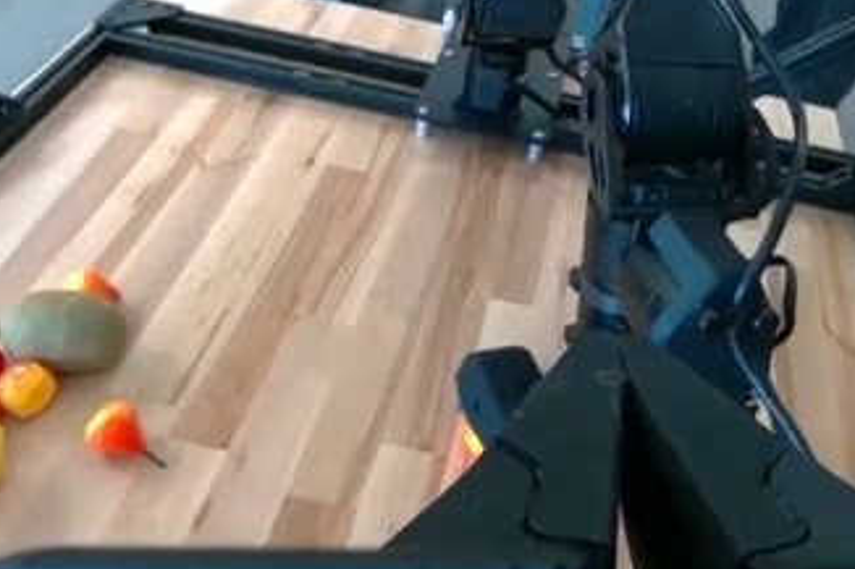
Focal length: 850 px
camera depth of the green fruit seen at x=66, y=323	517 millimeters
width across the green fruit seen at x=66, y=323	50 millimeters
